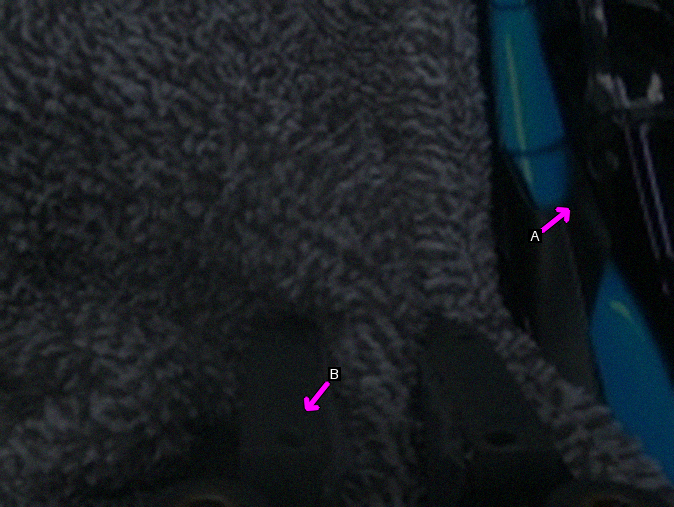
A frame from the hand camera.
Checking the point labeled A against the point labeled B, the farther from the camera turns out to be the point labeled A.
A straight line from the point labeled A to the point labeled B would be 5.3 cm long.
